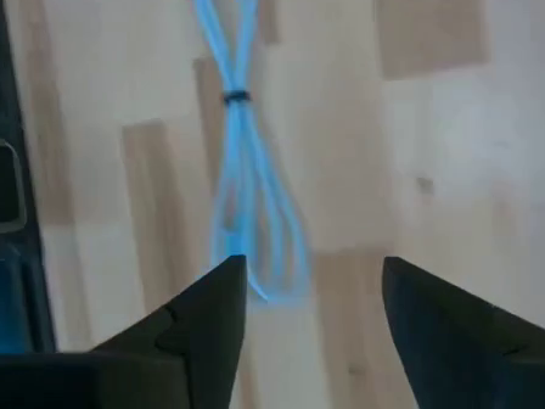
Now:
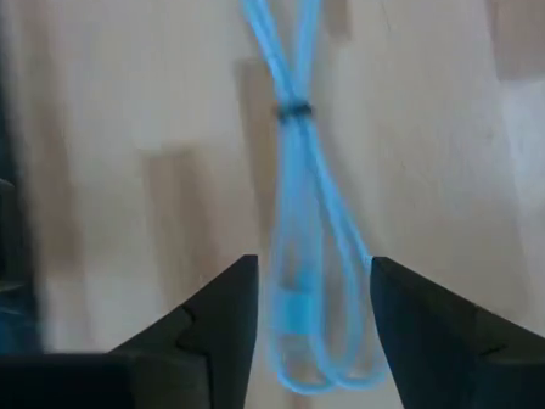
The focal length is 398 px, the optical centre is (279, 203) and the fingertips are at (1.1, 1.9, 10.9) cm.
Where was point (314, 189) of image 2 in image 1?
[249, 157]
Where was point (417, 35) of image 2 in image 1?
[325, 42]
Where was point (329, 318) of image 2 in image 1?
[258, 250]
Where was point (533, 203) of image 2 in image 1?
[403, 170]
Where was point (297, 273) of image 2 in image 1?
[235, 218]
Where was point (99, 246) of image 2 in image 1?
[86, 202]
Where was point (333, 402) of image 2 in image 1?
[262, 312]
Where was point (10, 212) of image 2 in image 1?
[20, 172]
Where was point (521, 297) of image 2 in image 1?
[392, 235]
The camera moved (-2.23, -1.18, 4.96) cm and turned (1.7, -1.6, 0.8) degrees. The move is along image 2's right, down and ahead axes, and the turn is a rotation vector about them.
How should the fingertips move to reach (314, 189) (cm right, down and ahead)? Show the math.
In image 1: (249, 157)
Lens distortion: small
Without the rotation = (249, 157) rotated by (-1.7, 1.6, -0.8) degrees = (260, 169)
Shift in x = 260 - 314 = -54 px
Pixels from centre = 260 - 279 = -19 px
Depth = (focal length * move right - pixels from centre * move ahead) / shift = (398 * (-2.23) - (-19) * 4.96) / (-54) = (-887.54 - (-94.24)) / (-54) = -793.3 / (-54) = 14.7 cm
Right of the camera = (x - centre x) * depth / focal length = (314 - 279) * 14.7 / 398 = 1.3 cm
Down from the camera = (y - centre y) * depth / focal length = (189 - 203) * 14.7 / 398 = -0.5 cm
From the fingertips = (right, down, depth) - fingertips = (1.3, -0.5, 14.7) - (1.1, 1.9, 10.9) = (0.2, -2.4, 3.8) cm
Is that point where the fingertips would close? no
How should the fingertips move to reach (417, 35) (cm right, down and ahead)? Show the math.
In image 1: (325, 42)
Lens distortion: small
Without the rotation = (325, 42) rotated by (-1.7, 1.6, -0.8) degrees = (334, 54)
Shift in x = 334 - 417 = -83 px
Pixels from centre = 334 - 279 = 55 px
Depth = (focal length * move right - pixels from centre * move ahead) / shift = (398 * (-2.23) - 55 * 4.96) / (-83) = (-887.54 - 272.8) / (-83) = -1160.34 / (-83) = 14.0 cm
Right of the camera = (x - centre x) * depth / focal length = (417 - 279) * 14.0 / 398 = 4.9 cm
Down from the camera = (y - centre y) * depth / focal length = (35 - 203) * 14.0 / 398 = -5.9 cm
From the fingertips = (right, down, depth) - fingertips = (4.9, -5.9, 14.0) - (1.1, 1.9, 10.9) = (3.8, -7.8, 3.1) cm
Is that point where the fingertips would close? no
